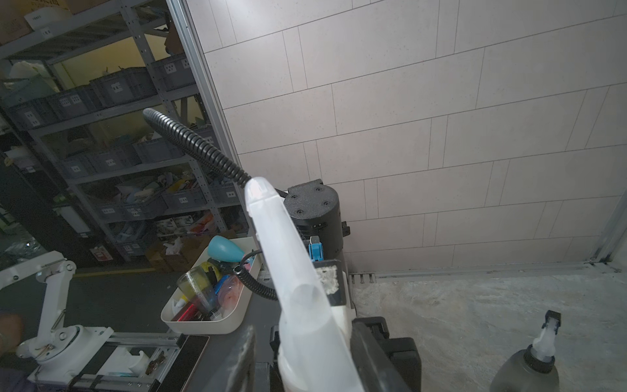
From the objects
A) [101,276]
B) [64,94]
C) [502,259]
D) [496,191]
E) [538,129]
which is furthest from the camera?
[101,276]

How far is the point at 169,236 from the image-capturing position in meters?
2.492

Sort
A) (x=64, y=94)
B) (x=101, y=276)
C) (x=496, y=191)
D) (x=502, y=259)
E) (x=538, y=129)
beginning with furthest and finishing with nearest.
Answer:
(x=101, y=276), (x=64, y=94), (x=502, y=259), (x=496, y=191), (x=538, y=129)

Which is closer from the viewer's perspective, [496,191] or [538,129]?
[538,129]

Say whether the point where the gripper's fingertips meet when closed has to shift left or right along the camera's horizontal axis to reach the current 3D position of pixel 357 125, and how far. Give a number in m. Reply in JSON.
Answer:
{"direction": "right", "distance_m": 0.142}

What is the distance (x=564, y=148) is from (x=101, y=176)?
3.116 meters

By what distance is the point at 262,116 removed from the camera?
60.7 cm

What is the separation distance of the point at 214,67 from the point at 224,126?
0.445 ft

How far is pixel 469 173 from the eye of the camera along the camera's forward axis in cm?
60.0

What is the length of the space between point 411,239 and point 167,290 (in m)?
2.245

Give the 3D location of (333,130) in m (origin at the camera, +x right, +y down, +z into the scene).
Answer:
(0.082, -0.196, 0.598)

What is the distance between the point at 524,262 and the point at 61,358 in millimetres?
1427

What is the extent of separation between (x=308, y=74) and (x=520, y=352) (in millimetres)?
667

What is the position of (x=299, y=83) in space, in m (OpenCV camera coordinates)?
(-0.011, -0.293, 0.556)

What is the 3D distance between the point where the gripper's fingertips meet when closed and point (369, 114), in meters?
0.571

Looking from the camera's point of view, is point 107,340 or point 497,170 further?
point 107,340

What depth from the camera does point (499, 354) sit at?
488mm

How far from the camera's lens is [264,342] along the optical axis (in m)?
0.619

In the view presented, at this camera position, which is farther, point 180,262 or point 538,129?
point 180,262

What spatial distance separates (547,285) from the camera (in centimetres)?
58.8

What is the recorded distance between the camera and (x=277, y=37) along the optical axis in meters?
0.515

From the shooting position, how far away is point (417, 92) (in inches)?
20.81

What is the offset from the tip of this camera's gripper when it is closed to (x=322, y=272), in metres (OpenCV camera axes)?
(0.012, -0.012, 0.048)

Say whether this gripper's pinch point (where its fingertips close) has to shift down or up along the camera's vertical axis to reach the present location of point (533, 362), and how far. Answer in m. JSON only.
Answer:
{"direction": "down", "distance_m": 0.177}

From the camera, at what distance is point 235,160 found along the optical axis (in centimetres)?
65.8

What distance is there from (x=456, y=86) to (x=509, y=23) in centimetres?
12.4

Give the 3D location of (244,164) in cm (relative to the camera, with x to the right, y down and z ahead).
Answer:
(-18.6, -12.5, 68.5)
